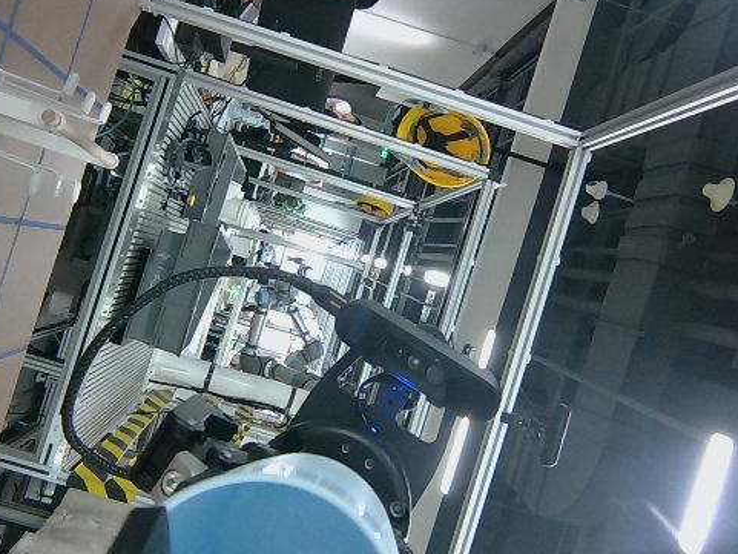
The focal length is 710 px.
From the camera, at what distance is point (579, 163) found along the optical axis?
143.7 cm

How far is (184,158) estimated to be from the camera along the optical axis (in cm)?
217.8

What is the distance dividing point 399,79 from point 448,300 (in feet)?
2.901

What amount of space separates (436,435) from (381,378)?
0.185ft

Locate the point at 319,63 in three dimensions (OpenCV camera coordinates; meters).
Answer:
(-0.098, -0.426, 1.410)

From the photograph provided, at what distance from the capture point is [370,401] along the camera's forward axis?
347 millimetres

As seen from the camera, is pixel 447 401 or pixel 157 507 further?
pixel 447 401

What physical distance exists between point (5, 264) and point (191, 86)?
3.658 feet

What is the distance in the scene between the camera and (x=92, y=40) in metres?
1.165

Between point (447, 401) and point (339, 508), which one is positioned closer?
point (339, 508)

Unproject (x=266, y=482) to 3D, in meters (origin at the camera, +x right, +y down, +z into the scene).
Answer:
(-0.024, 0.048, 0.168)

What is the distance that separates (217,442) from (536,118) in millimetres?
1314

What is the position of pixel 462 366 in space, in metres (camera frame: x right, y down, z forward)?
(0.043, 0.041, 0.335)

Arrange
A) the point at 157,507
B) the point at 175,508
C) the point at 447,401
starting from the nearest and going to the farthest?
the point at 157,507, the point at 175,508, the point at 447,401

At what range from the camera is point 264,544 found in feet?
0.539

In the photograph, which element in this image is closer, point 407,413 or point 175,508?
point 175,508

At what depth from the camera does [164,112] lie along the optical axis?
6.364 ft

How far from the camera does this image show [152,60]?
1939 mm

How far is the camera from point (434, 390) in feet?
1.098

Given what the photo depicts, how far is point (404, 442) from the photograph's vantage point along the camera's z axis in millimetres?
333

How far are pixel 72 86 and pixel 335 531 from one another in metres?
0.663

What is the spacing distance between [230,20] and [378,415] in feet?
3.963

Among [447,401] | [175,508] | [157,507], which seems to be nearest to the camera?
[157,507]
